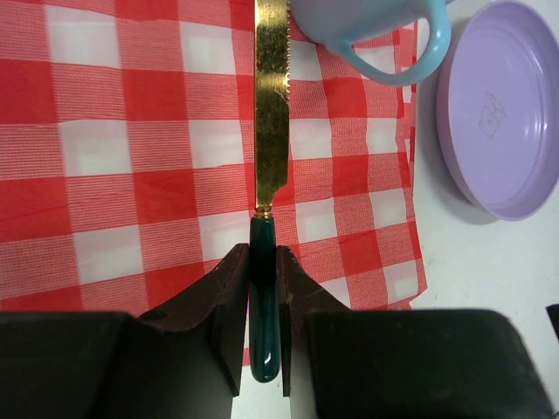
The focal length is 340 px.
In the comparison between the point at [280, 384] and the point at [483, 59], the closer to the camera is the point at [280, 384].
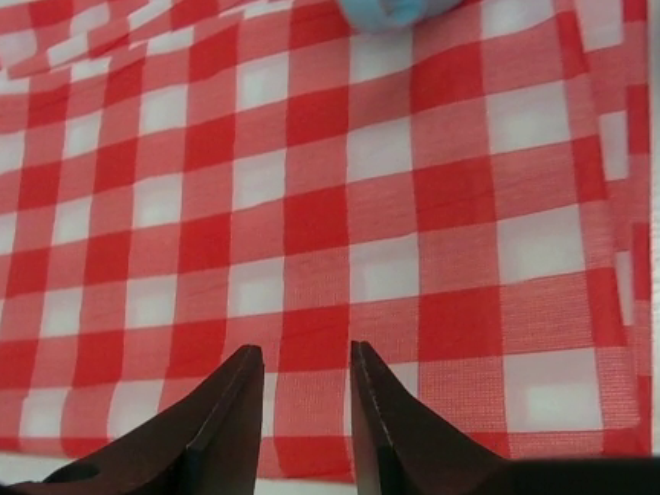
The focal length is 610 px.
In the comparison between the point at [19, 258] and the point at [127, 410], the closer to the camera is the point at [127, 410].
